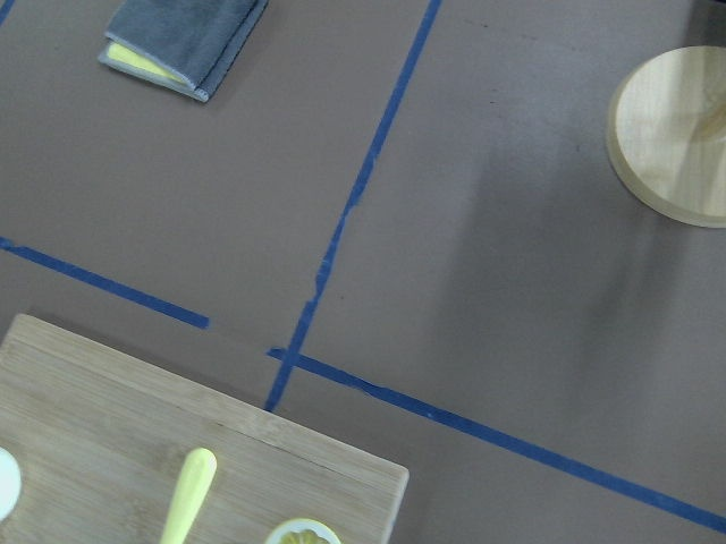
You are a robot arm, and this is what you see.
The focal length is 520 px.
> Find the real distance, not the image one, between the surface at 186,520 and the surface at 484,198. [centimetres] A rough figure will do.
32 centimetres
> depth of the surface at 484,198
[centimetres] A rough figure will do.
42 centimetres
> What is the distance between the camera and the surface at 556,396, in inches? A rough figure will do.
15 inches
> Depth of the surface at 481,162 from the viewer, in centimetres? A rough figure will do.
42 centimetres
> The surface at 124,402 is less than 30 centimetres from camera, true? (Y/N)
N
